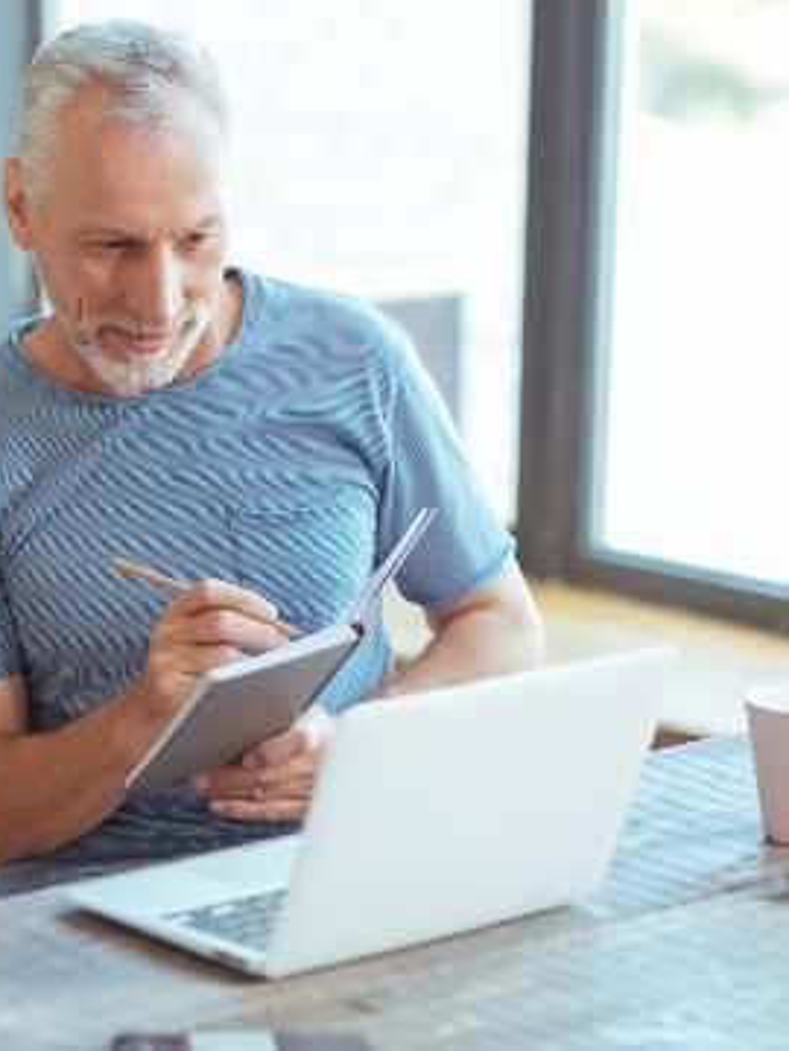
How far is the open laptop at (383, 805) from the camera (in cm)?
192.3
